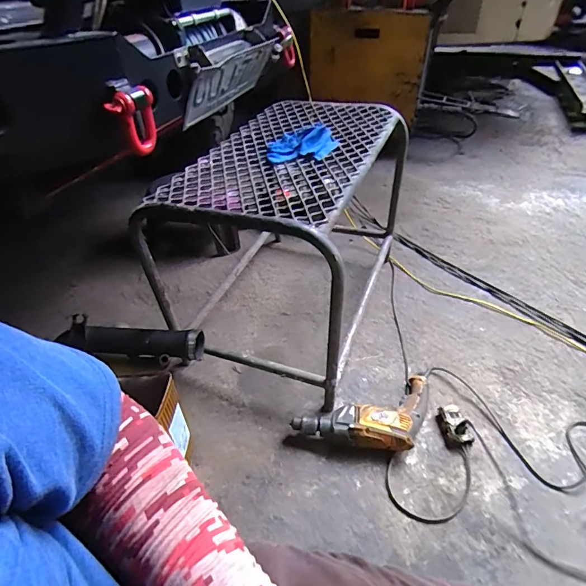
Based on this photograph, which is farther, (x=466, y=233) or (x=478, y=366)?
(x=466, y=233)

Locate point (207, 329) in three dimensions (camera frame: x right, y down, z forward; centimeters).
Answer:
(-26.2, 11.0, 118.9)

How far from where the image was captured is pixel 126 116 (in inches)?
25.30

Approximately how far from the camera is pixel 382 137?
0.965 meters

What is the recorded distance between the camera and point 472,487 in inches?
31.83

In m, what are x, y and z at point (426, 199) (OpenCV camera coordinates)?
(0.594, -0.413, 1.725)

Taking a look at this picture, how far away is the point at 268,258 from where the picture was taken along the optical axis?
1.457 metres

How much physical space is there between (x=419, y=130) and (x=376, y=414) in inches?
67.69

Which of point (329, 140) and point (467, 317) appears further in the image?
point (467, 317)

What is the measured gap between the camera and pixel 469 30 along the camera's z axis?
2126 mm

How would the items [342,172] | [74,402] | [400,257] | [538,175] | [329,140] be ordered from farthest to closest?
[538,175], [400,257], [329,140], [342,172], [74,402]

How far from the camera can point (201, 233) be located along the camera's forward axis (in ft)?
4.861

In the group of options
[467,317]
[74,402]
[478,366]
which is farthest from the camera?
[467,317]

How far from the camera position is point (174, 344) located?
935mm

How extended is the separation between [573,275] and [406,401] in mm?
854

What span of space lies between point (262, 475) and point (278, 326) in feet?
1.485

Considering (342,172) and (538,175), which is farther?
(538,175)

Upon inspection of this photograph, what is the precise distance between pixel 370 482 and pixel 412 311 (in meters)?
0.559

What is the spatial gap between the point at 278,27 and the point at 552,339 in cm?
119.5

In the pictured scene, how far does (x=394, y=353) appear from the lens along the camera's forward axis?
3.548ft

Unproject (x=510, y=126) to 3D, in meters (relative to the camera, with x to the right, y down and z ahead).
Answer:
(1.334, -1.025, 2.387)

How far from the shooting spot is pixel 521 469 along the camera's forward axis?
837 mm

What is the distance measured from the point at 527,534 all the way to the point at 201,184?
3.111 ft
